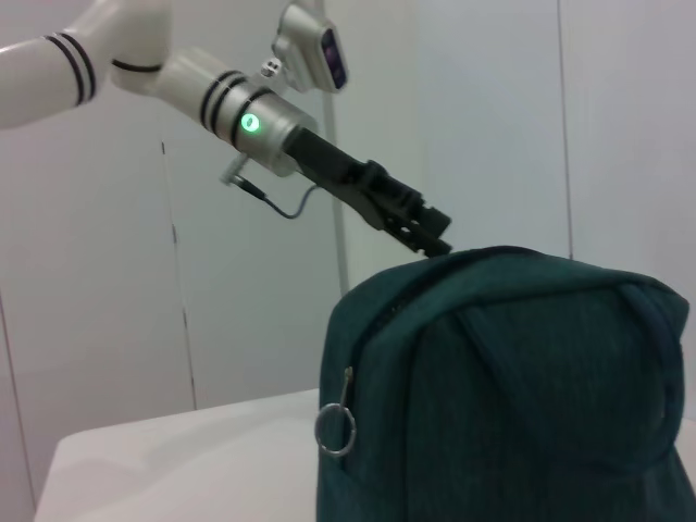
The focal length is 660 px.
Please tell me whether the blue bag at 501,382 or the surface at 533,30 is farther from the camera. Answer in a sentence.
Answer:
The farther one is the surface at 533,30.
Please tell me whether the surface at 612,375 or the surface at 669,281 is farther from the camera. Answer in a sentence.
Answer:
The farther one is the surface at 669,281.
Please tell me whether the surface at 451,90 or the surface at 148,168 is farther from the camera. Answer in a sentence.
Answer:
The farther one is the surface at 148,168.
Please tell me whether the surface at 455,460 or the surface at 572,107 is farther from the camera. Answer in a sentence.
Answer:
The farther one is the surface at 572,107.
How much is the distance from the surface at 451,90 to the blue bag at 501,382? (in meters) Tell me briefly.
Answer:
Just about 0.663 m.
What is the direct line distance between the surface at 148,168 and the surface at 455,460? (in meters) Tell me briefly.
Answer:
Around 1.193 m, point to point.
How far off is the surface at 572,107 from the surface at 612,375? (in meters) Tell me briefly.
Answer:
About 0.432 m, straight-line.
